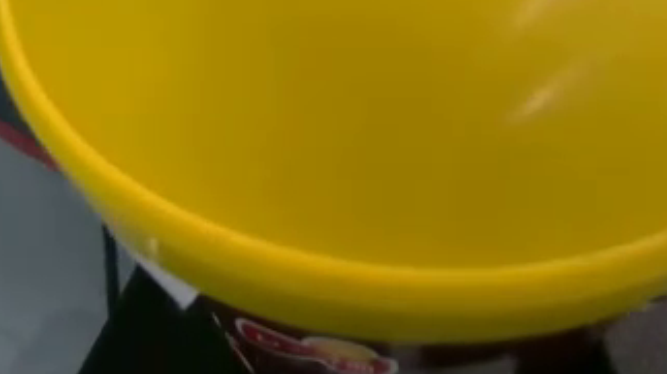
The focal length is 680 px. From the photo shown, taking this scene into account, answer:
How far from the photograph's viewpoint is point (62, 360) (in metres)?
1.17

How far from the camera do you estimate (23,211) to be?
1246 mm

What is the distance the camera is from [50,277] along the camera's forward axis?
1.21 metres

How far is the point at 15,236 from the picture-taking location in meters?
1.24

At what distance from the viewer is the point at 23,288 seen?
120.7cm
